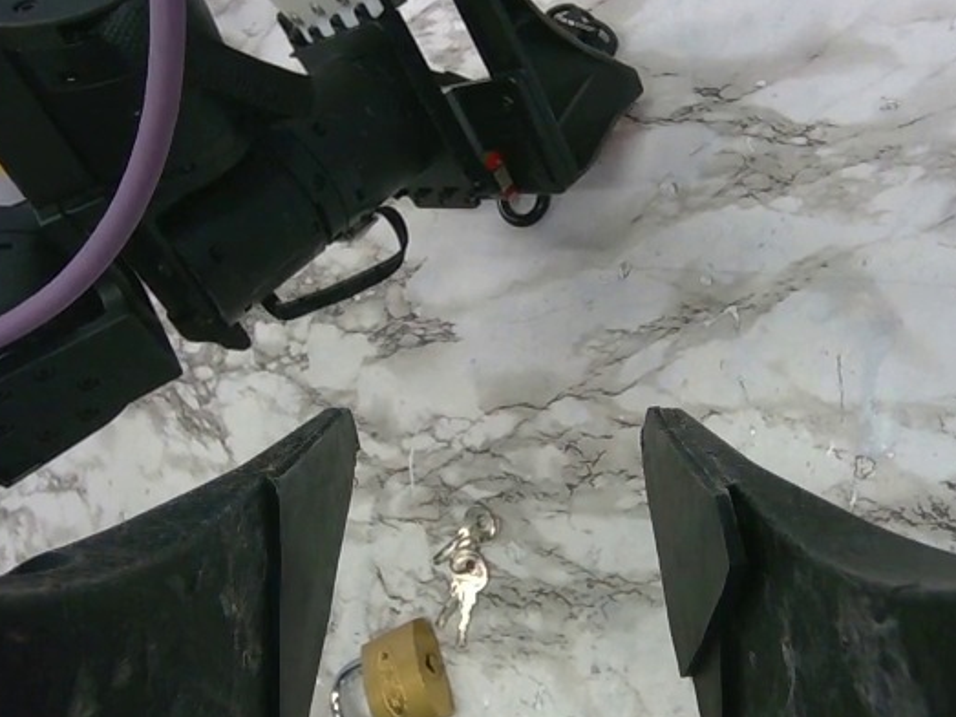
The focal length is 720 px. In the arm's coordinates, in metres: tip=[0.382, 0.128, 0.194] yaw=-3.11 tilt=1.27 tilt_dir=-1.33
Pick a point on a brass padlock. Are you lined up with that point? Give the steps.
Brass padlock: pixel (392, 679)
Spot straight below the gripper: (756, 490)
Offset right in the picture ≈ -0.183 m
Offset up in the picture ≈ -0.079 m
Picture right, in the arm's axes = (cos(yaw), sin(yaw)) = (cos(-3.11), sin(-3.11)) = (-1.000, -0.032)
Picture up, in the arm's axes = (-sin(yaw), cos(yaw)) = (0.032, -1.000)
Move = offset right · picture right + offset up · picture up = -0.183 · (-1.000, -0.032) + (-0.079) · (0.032, -1.000) = (0.180, 0.085) m
New position = tip + move = (0.382, 0.128) + (0.180, 0.085) = (0.562, 0.213) m
Distance to move = √(0.180² + 0.085²) = 0.199 m
Lined up (within 0.02 m)? 0.199 ≥ 0.02, so no
